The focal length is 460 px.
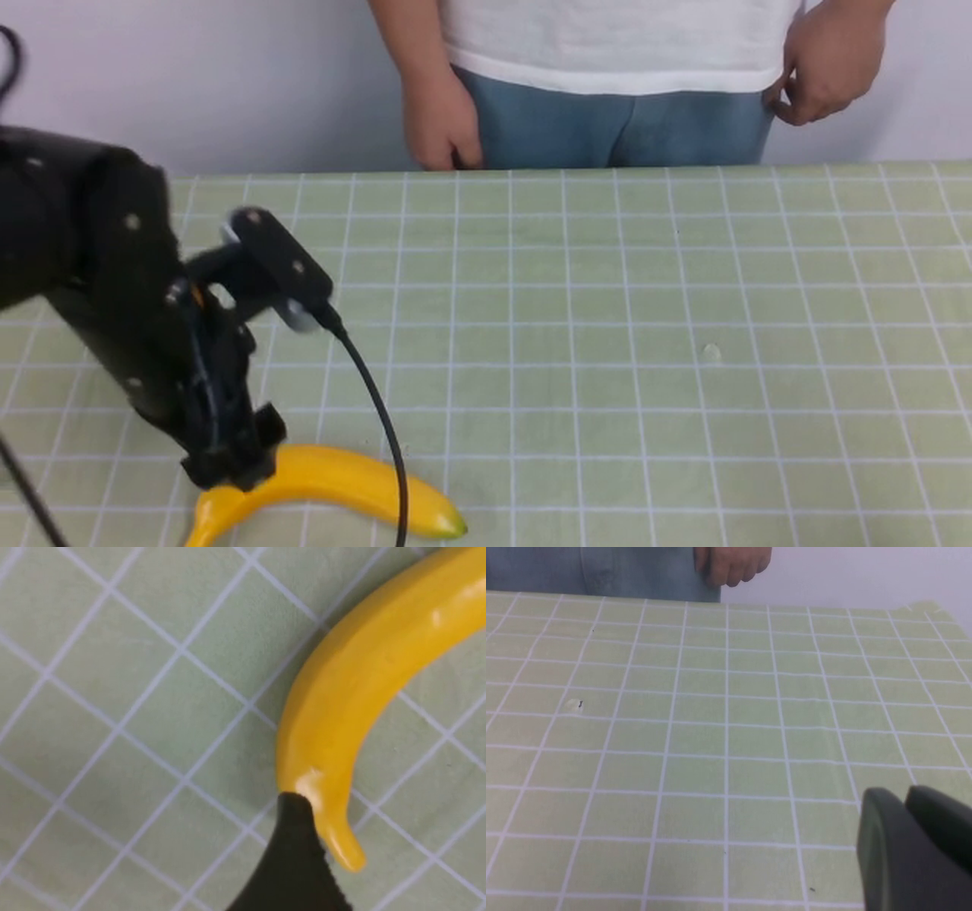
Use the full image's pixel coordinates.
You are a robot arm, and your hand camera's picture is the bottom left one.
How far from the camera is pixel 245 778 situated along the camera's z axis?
8.80 inches

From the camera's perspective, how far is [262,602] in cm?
20.3

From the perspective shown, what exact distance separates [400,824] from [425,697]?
63 mm

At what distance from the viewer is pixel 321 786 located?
0.190m

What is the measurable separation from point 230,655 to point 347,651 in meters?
0.057

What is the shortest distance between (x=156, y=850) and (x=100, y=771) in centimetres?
4.9

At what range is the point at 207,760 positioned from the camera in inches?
8.73

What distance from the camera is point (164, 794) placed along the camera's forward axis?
0.227 meters

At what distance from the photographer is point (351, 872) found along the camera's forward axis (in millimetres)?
234

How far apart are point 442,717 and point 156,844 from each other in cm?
15.0

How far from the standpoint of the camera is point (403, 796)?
0.732ft

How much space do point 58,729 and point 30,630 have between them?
47 mm

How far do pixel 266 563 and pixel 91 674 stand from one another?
0.304 ft

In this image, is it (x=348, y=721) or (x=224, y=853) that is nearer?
(x=348, y=721)

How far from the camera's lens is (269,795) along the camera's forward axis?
0.739 feet

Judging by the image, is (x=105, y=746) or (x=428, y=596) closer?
(x=428, y=596)

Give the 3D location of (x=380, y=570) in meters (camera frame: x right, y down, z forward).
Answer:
(0.059, -0.072, 0.198)

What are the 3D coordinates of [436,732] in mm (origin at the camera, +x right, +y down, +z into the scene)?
(91, -3, 214)

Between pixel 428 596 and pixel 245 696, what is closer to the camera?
pixel 428 596

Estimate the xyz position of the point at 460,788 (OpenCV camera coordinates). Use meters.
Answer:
(0.105, 0.023, 0.221)

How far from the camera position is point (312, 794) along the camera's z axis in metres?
0.191
